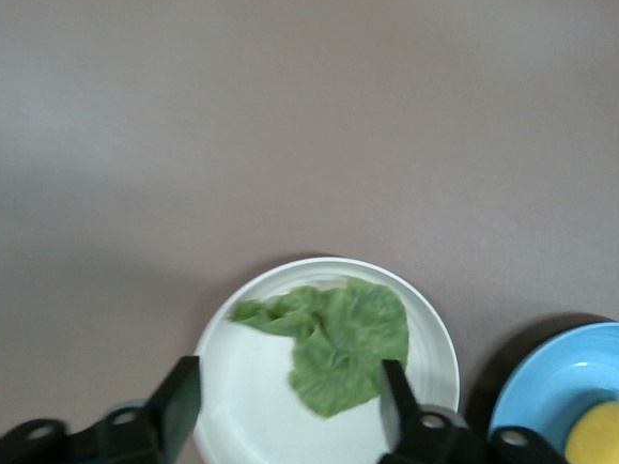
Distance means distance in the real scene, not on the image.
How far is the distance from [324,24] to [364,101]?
65 millimetres

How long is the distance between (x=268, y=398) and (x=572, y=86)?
0.339 meters

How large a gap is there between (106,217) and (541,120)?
0.343 metres

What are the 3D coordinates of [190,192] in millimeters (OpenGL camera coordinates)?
(-88, 29, -310)

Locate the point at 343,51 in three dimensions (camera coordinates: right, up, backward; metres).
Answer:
(0.026, 0.137, -0.313)

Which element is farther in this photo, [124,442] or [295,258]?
[295,258]

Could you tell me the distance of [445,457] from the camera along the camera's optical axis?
97 mm

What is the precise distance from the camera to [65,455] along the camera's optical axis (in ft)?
0.338

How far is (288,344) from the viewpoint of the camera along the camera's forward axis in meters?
0.309

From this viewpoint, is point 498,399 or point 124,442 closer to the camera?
point 124,442

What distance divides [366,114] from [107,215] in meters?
0.208

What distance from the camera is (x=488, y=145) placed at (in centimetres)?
32.0

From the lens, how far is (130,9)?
0.304m

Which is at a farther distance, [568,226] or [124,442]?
[568,226]

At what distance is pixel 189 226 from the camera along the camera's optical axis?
0.311 meters

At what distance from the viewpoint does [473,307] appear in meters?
0.324

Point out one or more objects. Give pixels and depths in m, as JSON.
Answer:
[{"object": "lettuce", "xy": [340, 339], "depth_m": 0.302}, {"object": "blue plate", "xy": [538, 388], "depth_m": 0.311}]

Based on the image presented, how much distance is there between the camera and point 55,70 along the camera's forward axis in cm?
30.2
